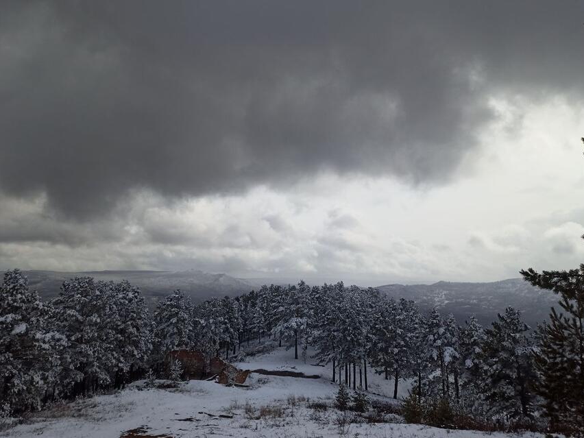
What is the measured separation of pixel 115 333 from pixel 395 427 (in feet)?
117

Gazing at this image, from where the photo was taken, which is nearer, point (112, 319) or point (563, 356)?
point (563, 356)

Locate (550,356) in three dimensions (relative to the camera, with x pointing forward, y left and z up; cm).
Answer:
(1391, -1166, -617)

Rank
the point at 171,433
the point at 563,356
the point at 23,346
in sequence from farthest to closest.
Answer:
the point at 23,346 → the point at 171,433 → the point at 563,356

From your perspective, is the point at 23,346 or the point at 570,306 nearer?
the point at 570,306

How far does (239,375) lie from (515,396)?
32311 millimetres

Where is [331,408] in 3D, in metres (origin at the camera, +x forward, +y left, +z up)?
(25.51, -3.25, -15.55)

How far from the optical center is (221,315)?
69253 mm

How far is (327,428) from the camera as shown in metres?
16.5

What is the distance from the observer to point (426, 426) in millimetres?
15630

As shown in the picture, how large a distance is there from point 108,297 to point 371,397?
118ft

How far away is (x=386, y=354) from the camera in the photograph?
43.7m

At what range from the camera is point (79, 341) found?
3355cm

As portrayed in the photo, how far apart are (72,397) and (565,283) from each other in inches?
1802

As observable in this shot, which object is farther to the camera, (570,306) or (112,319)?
(112,319)

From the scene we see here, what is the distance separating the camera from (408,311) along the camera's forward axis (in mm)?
69501

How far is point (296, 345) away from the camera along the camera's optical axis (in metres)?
61.4

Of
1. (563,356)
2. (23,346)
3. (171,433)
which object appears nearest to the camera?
(563,356)

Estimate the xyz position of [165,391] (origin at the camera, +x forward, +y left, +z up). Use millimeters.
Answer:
(33381, 13428, -18318)

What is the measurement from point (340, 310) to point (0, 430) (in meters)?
40.1

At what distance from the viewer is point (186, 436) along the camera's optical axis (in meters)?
15.5

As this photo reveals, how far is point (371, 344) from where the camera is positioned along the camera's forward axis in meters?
46.6

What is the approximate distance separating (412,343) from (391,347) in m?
5.48
